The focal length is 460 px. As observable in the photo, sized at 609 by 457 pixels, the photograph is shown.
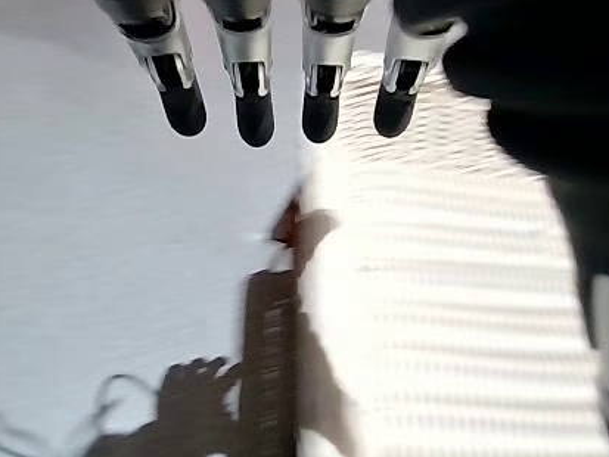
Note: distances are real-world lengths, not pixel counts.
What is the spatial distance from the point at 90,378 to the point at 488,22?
517 mm

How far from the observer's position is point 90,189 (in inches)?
23.54

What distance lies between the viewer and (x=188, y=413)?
0.49 meters

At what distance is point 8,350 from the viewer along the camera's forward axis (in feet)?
1.51

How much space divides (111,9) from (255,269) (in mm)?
531

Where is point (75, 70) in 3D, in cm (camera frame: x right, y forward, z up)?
(-35.2, 70.1, 24.3)

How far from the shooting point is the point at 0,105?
0.62 m

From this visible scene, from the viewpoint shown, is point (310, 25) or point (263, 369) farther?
point (263, 369)

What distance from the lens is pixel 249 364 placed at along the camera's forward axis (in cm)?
54.2

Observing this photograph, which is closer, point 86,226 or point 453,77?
point 453,77

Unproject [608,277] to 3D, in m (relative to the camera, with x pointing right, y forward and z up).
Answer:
(0.058, 0.094, -0.010)

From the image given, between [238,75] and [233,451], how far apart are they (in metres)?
0.44

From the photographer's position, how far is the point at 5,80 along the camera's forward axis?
0.65 m

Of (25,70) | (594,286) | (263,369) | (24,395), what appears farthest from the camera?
(25,70)

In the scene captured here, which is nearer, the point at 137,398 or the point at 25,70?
the point at 137,398

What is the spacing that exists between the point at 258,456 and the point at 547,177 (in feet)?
1.59

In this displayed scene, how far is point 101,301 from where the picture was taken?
0.52m

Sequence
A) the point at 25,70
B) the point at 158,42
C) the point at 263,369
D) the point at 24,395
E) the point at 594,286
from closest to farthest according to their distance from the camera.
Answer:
the point at 594,286 < the point at 158,42 < the point at 24,395 < the point at 263,369 < the point at 25,70

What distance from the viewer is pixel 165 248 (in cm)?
58.8

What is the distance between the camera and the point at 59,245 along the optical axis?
0.54 m

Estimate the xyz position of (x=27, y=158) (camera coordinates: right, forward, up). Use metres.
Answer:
(-0.368, 0.592, 0.093)

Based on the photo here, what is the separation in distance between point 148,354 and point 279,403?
0.535ft

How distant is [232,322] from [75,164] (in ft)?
1.00
